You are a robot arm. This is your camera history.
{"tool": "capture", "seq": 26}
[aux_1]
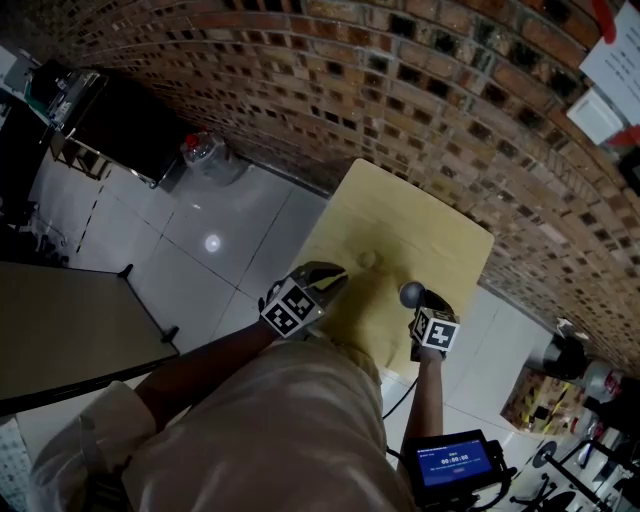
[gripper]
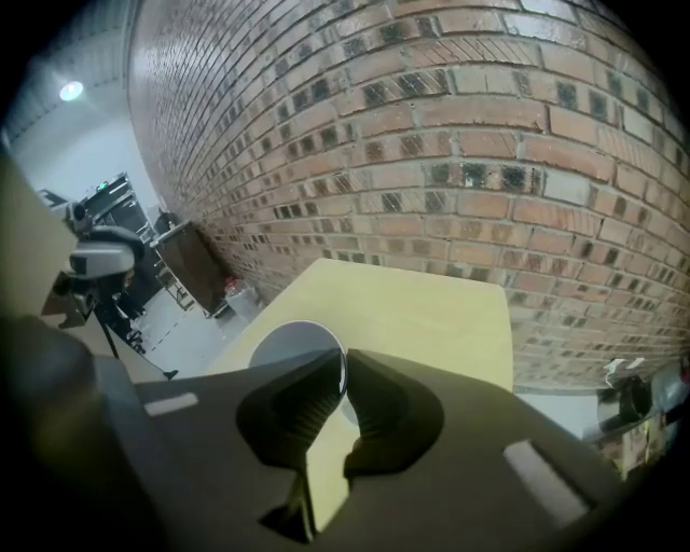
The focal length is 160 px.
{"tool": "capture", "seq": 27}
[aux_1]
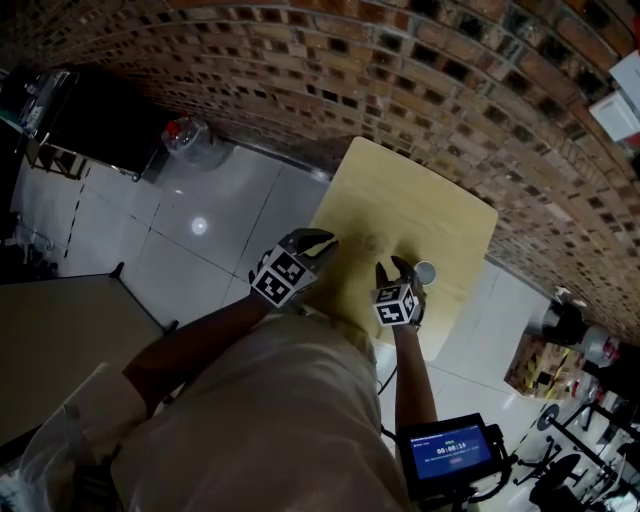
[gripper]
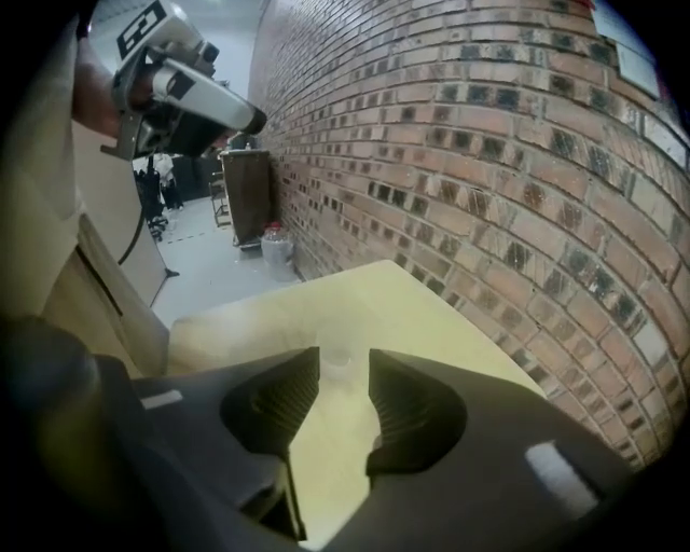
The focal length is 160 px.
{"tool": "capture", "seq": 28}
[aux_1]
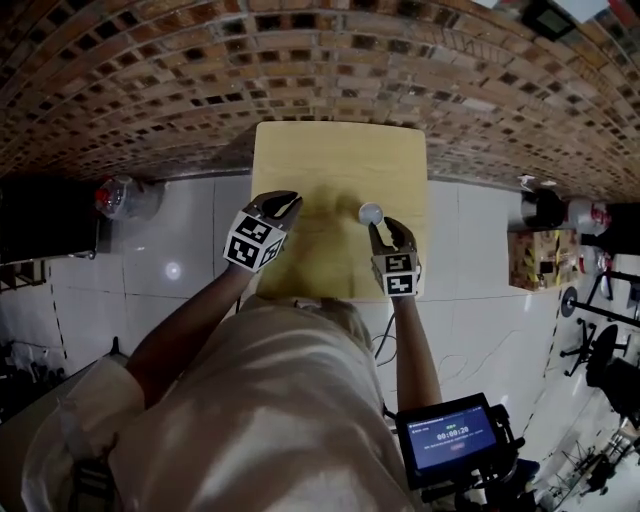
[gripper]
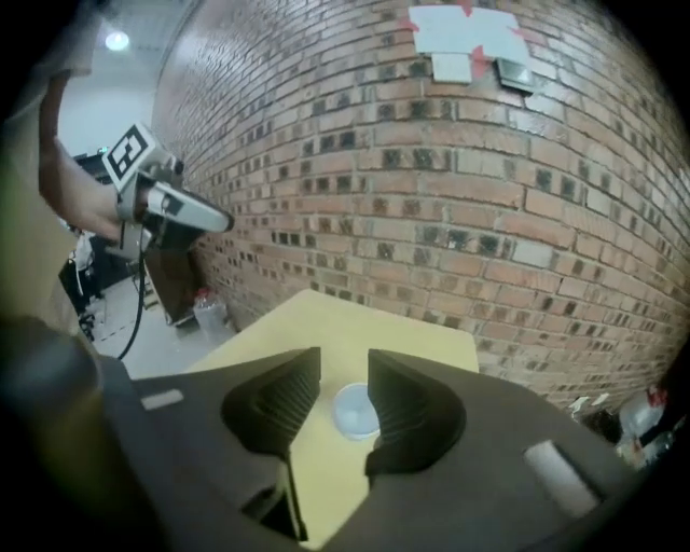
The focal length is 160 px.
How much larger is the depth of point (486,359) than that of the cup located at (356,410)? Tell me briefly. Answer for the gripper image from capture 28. Approximately 7.9 inches.
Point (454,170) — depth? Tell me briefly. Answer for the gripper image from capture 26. It's about 10.0 inches away.
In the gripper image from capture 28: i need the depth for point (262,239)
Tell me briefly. Depth: 26.8 inches.
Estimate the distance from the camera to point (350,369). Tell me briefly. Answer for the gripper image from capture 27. Close to 9.5 inches.
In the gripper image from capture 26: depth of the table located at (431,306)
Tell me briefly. 13.5 inches, roughly.
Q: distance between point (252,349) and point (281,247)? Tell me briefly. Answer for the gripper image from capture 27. 44.8 inches or so.
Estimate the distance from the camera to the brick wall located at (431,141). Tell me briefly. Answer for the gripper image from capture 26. Estimated at 9.5 inches.
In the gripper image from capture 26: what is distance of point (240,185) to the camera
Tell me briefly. About 23.9 inches from the camera.
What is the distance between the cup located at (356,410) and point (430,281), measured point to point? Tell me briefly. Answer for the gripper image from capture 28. Straight line: 13.9 inches.
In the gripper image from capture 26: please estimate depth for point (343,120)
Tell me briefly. Point (343,120) sits about 11.4 inches away.
